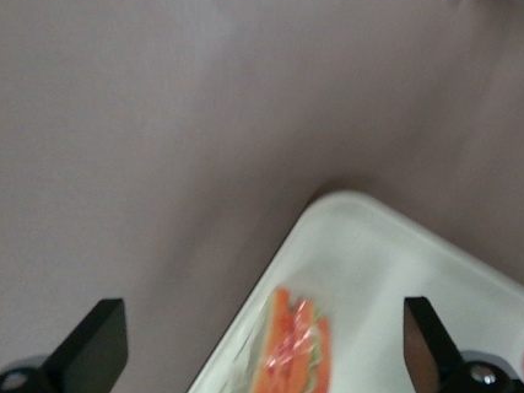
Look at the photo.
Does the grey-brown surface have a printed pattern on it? No, it looks plain, with only soft shading across it.
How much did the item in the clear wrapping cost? Can't tell from the photo.
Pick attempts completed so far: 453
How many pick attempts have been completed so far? 453 pick attempts
Current distance from fingertips to the tray seen at (x=404, y=269)? [inches] Number only. 7.6
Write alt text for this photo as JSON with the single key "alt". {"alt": "A robot gripper's two dark fingers over a white tray holding an orange item in clear plastic, on a grey-brown surface"}
